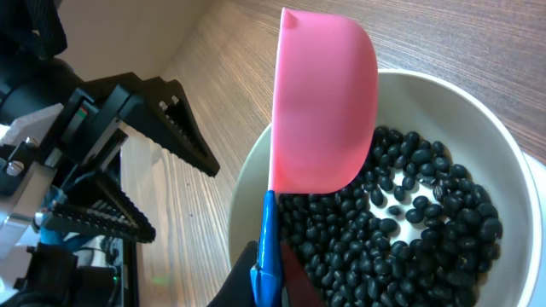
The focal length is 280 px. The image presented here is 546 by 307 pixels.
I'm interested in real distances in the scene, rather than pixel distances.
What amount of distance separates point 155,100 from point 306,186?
0.411ft

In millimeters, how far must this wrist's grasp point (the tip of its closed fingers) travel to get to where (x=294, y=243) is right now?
116

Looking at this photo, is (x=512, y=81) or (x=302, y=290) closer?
(x=302, y=290)

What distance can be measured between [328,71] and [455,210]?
4.87 inches

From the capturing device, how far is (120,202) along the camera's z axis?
250 mm

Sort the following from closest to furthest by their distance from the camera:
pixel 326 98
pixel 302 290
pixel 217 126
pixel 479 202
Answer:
pixel 302 290 < pixel 326 98 < pixel 479 202 < pixel 217 126

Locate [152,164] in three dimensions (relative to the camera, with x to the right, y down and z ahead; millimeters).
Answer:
(-262, 25, 615)

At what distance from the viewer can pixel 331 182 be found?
0.108 metres

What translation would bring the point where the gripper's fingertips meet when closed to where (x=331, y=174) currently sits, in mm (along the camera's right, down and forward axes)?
(24, -27, 12)

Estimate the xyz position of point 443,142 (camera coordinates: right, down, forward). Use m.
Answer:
(0.111, -0.007, 0.177)

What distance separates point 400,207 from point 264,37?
1.266 ft

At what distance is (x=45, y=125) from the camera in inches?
6.39

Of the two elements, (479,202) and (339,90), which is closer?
(339,90)

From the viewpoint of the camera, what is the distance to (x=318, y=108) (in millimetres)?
100

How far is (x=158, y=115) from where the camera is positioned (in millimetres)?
174

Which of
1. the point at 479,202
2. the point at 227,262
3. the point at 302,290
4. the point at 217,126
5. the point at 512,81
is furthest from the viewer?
the point at 217,126

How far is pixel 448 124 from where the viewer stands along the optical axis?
0.166 m

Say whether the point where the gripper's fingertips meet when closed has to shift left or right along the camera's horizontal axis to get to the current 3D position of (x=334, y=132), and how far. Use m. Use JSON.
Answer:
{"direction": "right", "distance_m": 0.024}

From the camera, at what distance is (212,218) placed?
0.392 meters

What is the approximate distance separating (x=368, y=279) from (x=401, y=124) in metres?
0.103

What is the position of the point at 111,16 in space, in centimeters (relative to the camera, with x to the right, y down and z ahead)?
(-39.2, -33.7, 67.6)

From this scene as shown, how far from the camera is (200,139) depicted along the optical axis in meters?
0.210

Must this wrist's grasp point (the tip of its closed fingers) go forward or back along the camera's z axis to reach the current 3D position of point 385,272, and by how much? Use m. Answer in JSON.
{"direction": "forward", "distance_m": 0.067}

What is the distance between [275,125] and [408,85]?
0.104 metres

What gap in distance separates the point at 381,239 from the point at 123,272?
15.0cm

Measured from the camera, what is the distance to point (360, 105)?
0.337 feet

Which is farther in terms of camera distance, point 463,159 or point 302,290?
point 463,159
